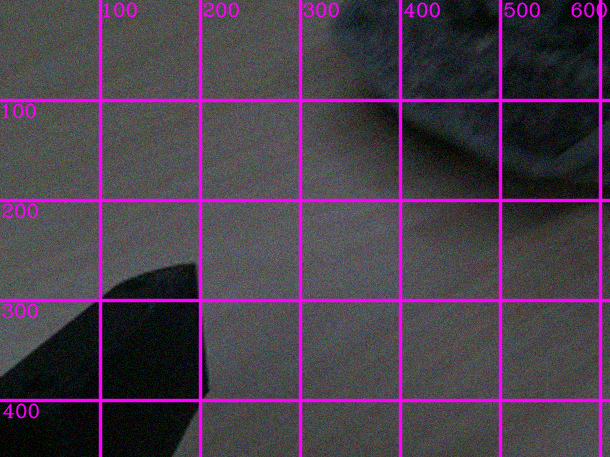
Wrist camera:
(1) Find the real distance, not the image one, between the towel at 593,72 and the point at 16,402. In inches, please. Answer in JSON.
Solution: {"answer_in": 6.1}
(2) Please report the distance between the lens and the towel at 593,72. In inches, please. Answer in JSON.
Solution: {"answer_in": 6.1}
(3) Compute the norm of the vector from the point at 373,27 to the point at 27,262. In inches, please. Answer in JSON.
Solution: {"answer_in": 4.9}
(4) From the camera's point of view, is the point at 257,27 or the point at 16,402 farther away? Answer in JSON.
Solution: {"answer": "point at 257,27"}
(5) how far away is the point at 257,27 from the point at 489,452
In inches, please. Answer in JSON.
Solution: {"answer_in": 6.9}
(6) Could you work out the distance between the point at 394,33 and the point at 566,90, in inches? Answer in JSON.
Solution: {"answer_in": 2.3}
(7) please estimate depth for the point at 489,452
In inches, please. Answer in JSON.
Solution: {"answer_in": 5.7}
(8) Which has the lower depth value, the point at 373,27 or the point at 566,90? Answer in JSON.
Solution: {"answer": "point at 566,90"}
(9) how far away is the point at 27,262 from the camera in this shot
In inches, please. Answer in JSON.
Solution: {"answer_in": 6.9}
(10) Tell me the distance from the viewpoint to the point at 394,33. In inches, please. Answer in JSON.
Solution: {"answer_in": 7.3}
